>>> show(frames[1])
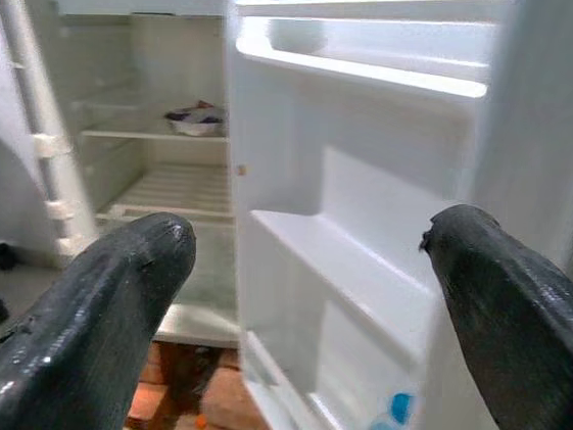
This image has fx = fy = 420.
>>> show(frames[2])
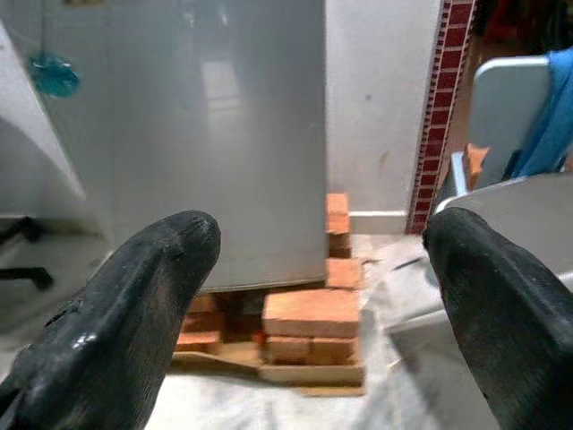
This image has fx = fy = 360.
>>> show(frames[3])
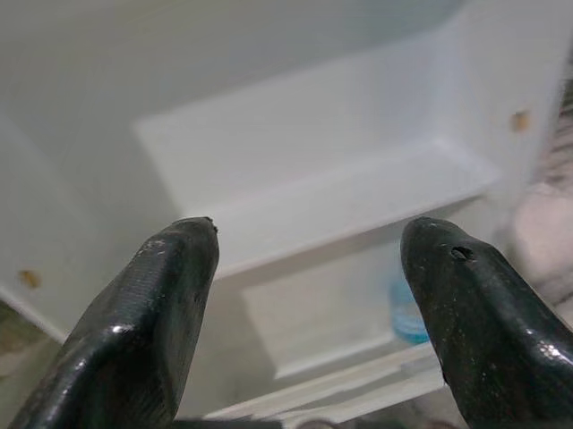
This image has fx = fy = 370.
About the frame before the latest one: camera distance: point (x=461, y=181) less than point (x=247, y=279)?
No
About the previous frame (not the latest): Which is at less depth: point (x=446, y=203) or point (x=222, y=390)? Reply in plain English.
Looks like point (x=446, y=203).
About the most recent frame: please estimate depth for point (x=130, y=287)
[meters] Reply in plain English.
Somewhere near 0.063 m.
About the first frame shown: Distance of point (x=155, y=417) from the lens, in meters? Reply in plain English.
The camera is 0.923 m from point (x=155, y=417).
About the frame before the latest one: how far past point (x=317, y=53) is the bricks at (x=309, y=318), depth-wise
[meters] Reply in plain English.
By about 0.237 m.
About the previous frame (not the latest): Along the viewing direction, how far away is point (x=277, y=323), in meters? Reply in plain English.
Roughly 0.793 m.
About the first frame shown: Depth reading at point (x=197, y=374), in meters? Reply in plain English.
1.035 m.
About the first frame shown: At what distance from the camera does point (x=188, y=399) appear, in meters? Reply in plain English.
0.991 m, roughly.
